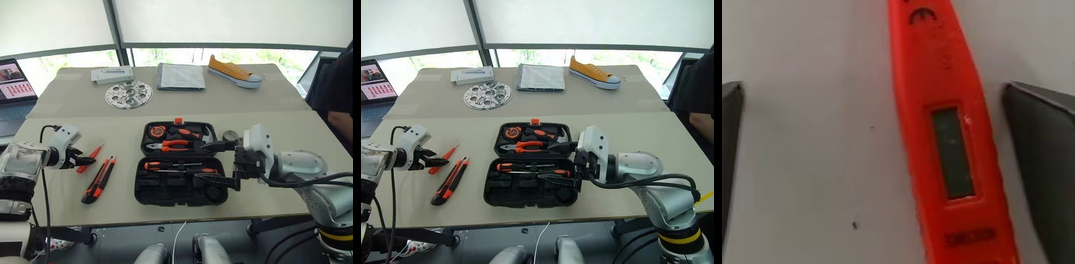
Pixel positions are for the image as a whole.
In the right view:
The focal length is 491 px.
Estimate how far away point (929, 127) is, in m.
0.094
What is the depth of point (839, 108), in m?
0.102
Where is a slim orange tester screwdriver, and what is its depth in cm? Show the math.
Position in the image: (942, 135)
Edge pixels: (895, 91), (977, 73)
Apparent size = √((977 − 895)² + (91 − 73)²) = 84 px
Real size ≈ 1.6 cm
Distance from the camera = focal length × real size / apparent size = 491 × 1.6 / 84 = 9.4 cm
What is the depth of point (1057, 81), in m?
0.100
